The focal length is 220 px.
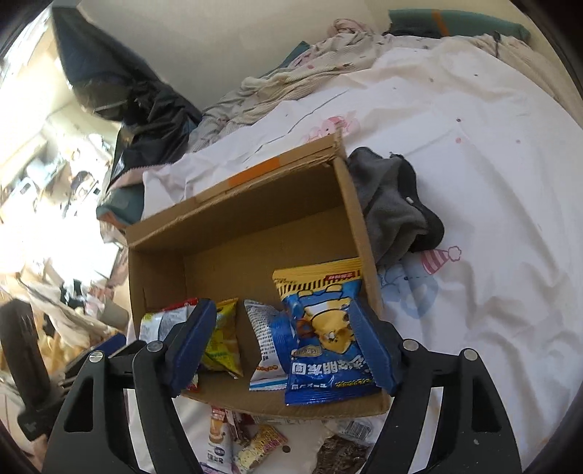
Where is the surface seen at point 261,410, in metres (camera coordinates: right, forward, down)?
(-0.017, 0.147, 0.137)

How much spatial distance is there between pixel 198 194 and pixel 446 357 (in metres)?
0.430

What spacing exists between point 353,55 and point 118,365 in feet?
3.235

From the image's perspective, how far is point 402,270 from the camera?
22.9 centimetres

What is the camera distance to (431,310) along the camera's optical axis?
18.6 centimetres

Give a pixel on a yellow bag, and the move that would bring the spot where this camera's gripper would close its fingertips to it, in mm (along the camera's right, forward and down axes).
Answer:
(224, 339), offset (-72, 122, 82)

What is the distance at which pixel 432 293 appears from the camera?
7.61 inches

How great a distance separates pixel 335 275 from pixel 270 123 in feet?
2.091

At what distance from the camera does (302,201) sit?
0.209m

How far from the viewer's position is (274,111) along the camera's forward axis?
26.70 inches

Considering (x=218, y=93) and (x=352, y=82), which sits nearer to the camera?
(x=352, y=82)

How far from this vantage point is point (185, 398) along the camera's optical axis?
260 millimetres

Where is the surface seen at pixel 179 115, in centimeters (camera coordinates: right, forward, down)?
(-40.7, 72.2, -50.3)

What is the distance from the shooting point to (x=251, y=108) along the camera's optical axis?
0.790m

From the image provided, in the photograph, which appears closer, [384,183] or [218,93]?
[384,183]

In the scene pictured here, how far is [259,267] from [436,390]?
241 mm

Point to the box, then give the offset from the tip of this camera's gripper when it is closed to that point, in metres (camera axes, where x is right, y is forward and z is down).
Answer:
(255, 233), offset (-0.035, 0.150, -0.047)

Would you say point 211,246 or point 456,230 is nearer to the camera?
point 456,230

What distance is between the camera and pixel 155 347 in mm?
69
